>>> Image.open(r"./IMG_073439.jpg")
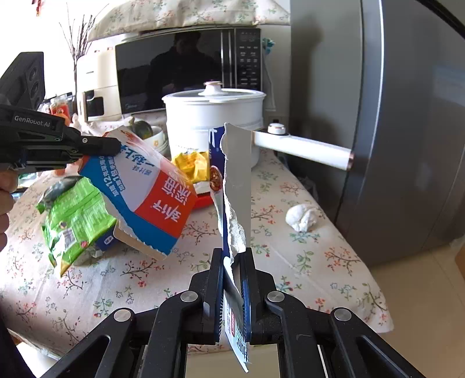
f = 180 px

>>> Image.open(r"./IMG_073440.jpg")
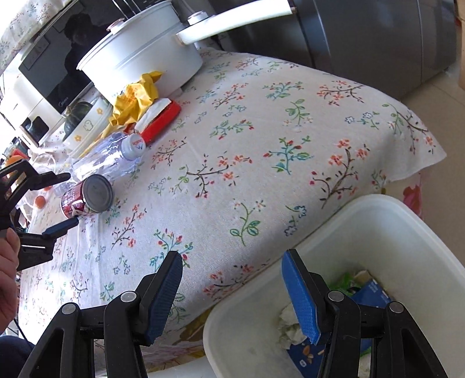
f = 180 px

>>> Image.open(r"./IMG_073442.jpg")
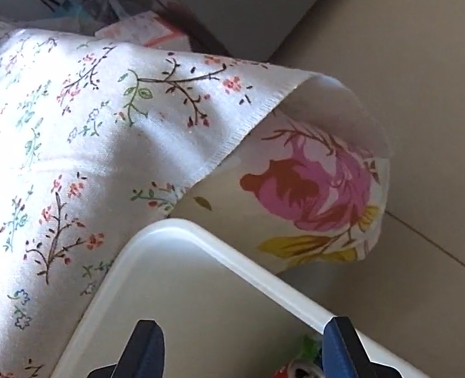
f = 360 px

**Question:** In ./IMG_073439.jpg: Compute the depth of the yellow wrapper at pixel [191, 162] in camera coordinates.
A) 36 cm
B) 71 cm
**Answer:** A

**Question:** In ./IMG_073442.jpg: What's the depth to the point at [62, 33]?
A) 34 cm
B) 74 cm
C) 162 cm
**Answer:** A

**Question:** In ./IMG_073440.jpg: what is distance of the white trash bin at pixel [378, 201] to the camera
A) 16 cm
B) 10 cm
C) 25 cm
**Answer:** A

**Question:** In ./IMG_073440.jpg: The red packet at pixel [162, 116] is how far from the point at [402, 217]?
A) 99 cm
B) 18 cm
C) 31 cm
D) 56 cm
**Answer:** C

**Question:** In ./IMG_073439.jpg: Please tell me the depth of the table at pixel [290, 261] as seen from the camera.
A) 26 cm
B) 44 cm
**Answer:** A

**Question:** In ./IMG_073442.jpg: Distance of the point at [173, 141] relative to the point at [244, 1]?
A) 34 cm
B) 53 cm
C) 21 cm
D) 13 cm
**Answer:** A

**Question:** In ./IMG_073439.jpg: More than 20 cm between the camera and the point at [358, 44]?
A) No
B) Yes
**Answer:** B

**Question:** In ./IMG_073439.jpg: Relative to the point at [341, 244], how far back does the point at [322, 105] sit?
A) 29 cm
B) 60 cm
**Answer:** A

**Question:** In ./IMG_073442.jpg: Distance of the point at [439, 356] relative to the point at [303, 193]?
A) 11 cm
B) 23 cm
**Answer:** B

